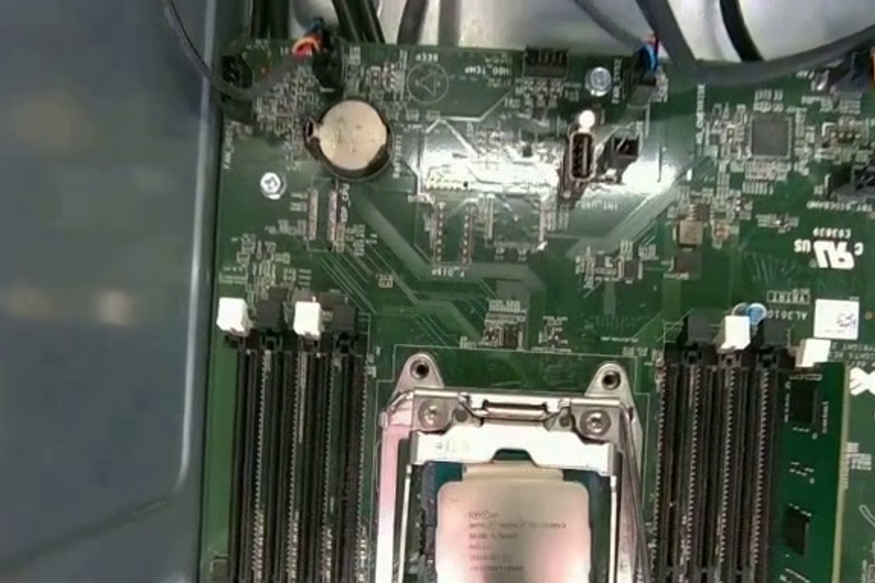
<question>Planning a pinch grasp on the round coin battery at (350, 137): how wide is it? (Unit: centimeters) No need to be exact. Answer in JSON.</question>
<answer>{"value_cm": 2}</answer>
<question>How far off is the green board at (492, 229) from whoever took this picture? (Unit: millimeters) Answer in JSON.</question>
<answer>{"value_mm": 178}</answer>
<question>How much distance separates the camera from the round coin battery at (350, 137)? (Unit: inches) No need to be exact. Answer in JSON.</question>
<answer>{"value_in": 7}</answer>
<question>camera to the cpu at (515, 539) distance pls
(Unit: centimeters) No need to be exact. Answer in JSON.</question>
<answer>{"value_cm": 17}</answer>
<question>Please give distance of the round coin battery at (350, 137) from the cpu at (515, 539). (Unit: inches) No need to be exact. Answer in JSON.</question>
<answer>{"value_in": 5}</answer>
